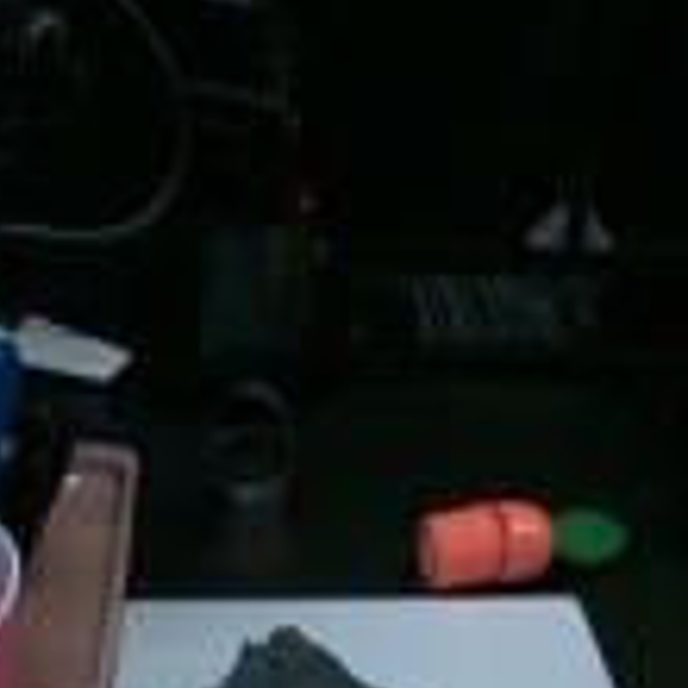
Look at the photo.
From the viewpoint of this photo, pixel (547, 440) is 64.4 centimeters away.
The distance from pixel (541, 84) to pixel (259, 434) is 34.3 centimeters.
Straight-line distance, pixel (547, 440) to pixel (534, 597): 13.5 centimeters.
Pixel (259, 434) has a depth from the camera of 57.6 centimeters.
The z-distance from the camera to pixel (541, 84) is 78.3 centimeters.
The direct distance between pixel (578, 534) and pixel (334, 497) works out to 14.2 centimeters.
